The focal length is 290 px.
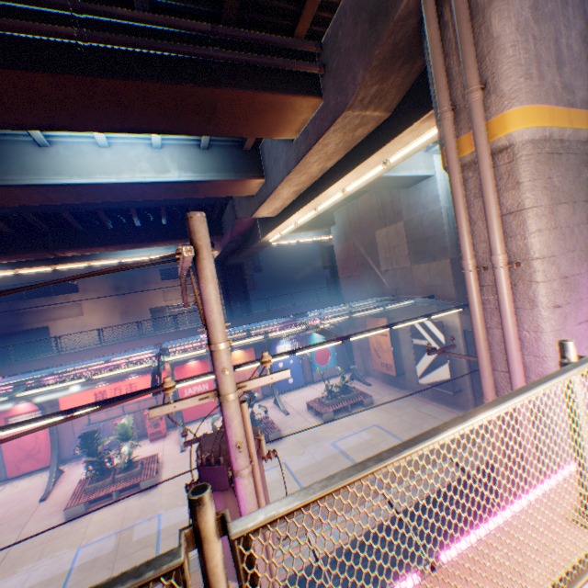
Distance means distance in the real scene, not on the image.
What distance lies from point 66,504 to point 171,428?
805 cm

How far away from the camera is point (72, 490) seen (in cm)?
1623

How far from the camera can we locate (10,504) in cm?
1586

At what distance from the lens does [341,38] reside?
6812 millimetres

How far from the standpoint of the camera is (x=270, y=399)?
24594 mm

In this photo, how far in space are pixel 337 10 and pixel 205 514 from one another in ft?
30.7

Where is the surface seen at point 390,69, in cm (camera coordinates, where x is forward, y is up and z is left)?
(640, 489, -211)

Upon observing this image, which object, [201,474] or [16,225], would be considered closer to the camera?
[201,474]

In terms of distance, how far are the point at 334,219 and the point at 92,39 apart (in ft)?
74.9

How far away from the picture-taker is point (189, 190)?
1273cm

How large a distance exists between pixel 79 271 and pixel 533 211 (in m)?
45.2

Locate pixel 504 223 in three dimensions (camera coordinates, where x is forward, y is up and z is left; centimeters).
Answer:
(489, 117, -351)

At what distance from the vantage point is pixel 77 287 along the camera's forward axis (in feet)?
125

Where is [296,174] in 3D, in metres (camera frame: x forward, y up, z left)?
(10.69, 4.36, -0.08)

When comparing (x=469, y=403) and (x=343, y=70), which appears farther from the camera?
(x=469, y=403)

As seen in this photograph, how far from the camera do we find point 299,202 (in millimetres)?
13500

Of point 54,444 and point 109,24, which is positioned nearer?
point 109,24

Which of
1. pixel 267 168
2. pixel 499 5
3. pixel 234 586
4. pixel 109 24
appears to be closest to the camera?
pixel 499 5

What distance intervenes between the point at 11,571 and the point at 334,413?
16363 millimetres

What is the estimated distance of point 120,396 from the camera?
9.12 m

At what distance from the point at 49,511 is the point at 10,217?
1579 centimetres

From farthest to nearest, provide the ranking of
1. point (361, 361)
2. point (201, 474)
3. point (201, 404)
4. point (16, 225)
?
point (361, 361) → point (201, 404) → point (16, 225) → point (201, 474)

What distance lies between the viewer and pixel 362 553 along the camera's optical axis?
1.16m
